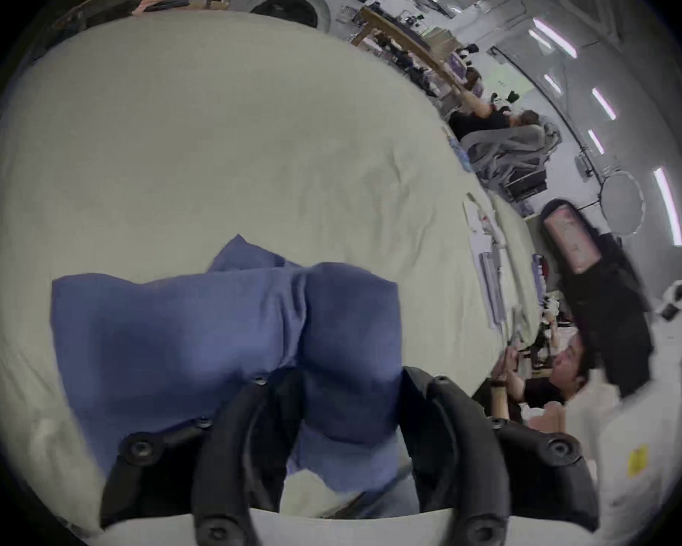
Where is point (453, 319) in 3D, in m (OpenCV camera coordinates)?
(0.171, 0.070, 0.295)

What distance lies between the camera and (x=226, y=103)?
0.18 metres

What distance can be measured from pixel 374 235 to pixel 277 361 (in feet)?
0.57

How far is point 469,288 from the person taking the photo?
1.155 ft

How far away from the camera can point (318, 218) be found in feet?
0.67

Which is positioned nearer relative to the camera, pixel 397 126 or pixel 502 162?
pixel 397 126

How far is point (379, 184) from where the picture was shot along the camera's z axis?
277 mm

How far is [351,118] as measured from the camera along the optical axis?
297 mm

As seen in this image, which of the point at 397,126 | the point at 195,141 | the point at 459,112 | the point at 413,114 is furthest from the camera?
the point at 459,112

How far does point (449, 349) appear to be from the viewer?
0.897 feet

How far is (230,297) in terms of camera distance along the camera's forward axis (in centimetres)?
11.2

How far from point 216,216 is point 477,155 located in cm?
149.0

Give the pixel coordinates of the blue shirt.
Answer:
(227, 336)

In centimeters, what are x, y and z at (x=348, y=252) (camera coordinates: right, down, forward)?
(0.8, -2.0, 21.4)

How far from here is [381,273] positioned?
234 millimetres

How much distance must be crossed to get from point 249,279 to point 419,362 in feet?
0.69

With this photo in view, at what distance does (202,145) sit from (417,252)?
0.28 metres

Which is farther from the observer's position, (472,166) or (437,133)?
(472,166)
